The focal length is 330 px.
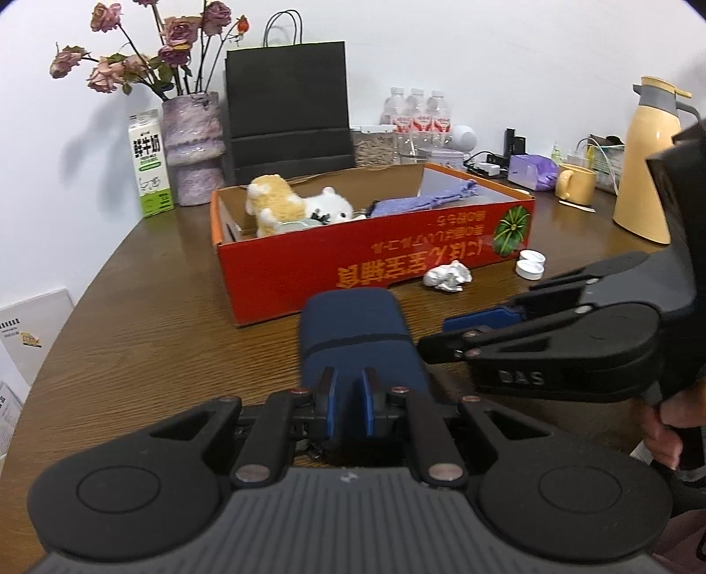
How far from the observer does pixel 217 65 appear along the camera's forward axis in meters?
0.575

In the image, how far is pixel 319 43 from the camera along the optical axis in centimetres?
54.0

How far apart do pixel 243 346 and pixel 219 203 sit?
0.210 meters

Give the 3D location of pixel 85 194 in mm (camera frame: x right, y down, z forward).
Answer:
(-676, -257, 610)

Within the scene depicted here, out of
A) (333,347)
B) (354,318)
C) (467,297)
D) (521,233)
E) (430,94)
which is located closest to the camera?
(333,347)

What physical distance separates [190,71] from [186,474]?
684mm

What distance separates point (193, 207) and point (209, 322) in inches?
18.47

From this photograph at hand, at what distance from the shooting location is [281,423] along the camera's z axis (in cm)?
8.0

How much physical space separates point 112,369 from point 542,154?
1.285m

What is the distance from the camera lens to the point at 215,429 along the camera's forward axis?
74 mm

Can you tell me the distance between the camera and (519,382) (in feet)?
0.382

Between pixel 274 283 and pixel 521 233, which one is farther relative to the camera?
pixel 521 233

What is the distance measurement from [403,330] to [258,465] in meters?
0.152

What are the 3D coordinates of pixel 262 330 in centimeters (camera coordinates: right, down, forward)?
(-7.0, 2.8, 25.5)

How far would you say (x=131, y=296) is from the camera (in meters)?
0.311

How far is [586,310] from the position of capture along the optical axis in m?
0.118

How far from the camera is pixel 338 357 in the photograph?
178 millimetres

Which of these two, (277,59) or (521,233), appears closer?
(521,233)

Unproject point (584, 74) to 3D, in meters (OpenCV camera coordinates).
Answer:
(0.933, -0.878, 0.831)

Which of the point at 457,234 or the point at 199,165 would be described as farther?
the point at 199,165

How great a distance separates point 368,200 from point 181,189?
0.425 metres

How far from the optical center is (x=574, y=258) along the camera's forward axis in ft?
1.147

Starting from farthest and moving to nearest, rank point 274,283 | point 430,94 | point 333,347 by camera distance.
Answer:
point 430,94
point 274,283
point 333,347
